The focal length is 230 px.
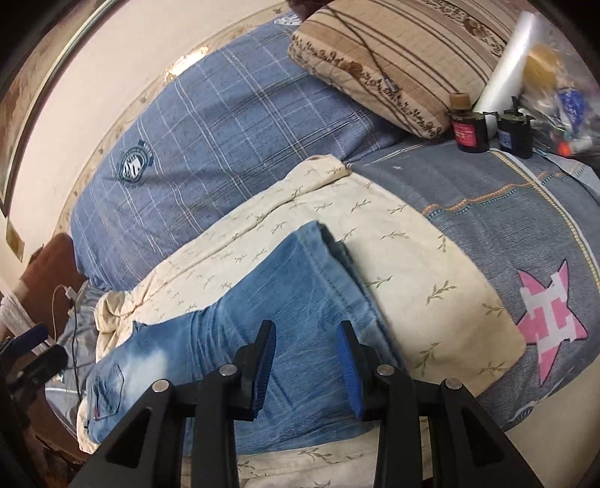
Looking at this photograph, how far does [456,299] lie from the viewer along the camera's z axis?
133 mm

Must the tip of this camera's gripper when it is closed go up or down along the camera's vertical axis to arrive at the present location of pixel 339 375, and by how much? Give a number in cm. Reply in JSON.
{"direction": "down", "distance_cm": 3.7}

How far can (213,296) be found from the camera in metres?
0.287

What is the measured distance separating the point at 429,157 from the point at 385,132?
0.176 m

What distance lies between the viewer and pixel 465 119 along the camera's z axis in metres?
0.209

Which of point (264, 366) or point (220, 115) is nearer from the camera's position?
point (264, 366)

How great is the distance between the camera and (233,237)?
385 mm

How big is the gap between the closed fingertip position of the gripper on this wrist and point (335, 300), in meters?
0.041

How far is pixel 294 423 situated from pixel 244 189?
460 millimetres

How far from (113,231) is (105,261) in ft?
0.405

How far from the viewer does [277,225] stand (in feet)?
1.005

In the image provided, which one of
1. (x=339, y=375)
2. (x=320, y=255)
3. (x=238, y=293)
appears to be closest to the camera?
(x=339, y=375)

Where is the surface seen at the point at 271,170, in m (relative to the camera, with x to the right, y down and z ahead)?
(-0.067, -0.196, 0.458)

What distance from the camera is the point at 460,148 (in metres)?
0.252

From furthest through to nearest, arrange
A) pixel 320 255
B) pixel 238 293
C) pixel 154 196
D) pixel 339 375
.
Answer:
pixel 154 196, pixel 238 293, pixel 320 255, pixel 339 375

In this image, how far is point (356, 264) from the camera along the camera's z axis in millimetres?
200

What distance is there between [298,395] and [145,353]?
0.936ft

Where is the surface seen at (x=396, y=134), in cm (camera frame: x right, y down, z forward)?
(19.4, -26.8, 39.8)

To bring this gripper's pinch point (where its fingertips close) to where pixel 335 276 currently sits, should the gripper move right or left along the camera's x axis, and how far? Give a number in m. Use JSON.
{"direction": "right", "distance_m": 0.021}

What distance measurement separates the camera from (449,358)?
114mm

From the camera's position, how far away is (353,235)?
0.228 m

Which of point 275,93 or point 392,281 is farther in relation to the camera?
point 275,93

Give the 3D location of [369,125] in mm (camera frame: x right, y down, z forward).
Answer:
(135, -282, 396)

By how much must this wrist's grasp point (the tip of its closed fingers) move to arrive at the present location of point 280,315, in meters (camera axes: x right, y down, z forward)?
(-0.019, 0.004, 0.052)

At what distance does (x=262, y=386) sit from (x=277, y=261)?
0.389ft

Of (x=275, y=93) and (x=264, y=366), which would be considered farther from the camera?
(x=275, y=93)

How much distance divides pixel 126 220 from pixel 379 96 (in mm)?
687
